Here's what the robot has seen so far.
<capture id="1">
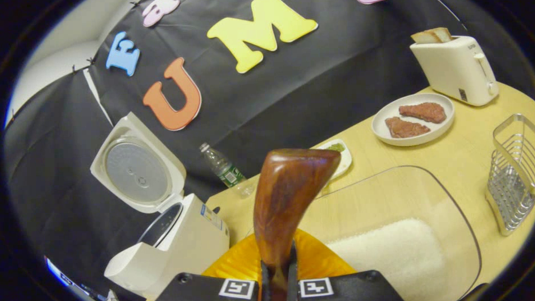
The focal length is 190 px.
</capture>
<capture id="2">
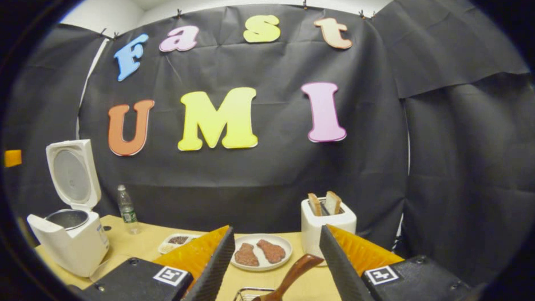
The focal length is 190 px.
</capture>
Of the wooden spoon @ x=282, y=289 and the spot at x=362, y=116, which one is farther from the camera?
My answer is the spot at x=362, y=116.
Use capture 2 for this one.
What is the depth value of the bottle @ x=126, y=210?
Estimated at 0.50 m.
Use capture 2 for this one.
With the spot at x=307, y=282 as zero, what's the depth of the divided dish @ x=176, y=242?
0.19 m more distance.
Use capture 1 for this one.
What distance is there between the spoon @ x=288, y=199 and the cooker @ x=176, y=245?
Around 0.23 m, point to point.
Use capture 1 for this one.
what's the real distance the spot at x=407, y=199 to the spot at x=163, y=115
Close to 0.86 m.
